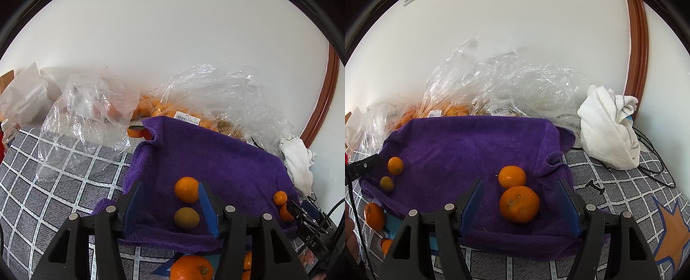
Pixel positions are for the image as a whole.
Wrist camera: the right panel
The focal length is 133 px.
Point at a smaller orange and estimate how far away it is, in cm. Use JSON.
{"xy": [512, 177], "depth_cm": 14.8}
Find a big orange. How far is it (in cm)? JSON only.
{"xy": [519, 204], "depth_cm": 11.6}
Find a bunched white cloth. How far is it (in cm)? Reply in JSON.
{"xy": [608, 138], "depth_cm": 17.5}
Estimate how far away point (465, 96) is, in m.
0.313
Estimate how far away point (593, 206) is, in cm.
7.1
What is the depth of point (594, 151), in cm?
19.2
